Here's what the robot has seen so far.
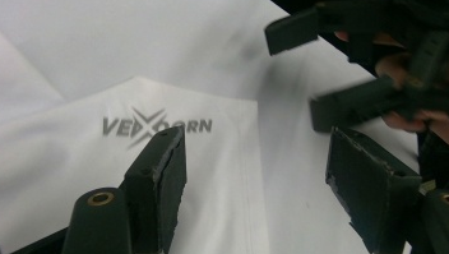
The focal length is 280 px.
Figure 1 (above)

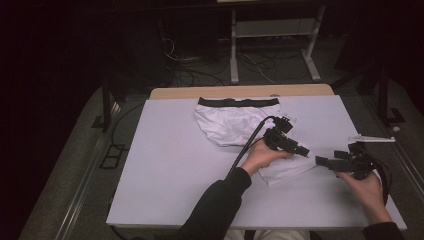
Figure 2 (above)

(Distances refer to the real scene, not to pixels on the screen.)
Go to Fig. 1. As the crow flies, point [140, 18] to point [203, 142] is 107 millimeters.
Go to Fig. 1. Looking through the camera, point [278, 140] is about 207 millimeters away.
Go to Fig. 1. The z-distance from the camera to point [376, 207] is 73 millimeters.
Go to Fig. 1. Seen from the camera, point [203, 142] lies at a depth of 178 millimeters.
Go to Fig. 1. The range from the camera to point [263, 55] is 250 millimeters.
